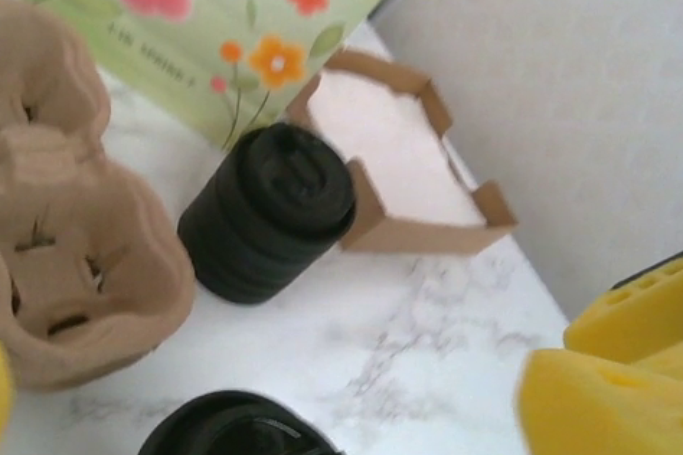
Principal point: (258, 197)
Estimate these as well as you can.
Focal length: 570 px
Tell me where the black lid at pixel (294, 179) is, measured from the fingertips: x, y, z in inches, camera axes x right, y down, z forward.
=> (0.8, -1.6, 9.5)
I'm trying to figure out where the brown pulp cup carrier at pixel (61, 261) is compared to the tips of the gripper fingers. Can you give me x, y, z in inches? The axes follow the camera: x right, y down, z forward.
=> (-4.1, 0.1, 7.8)
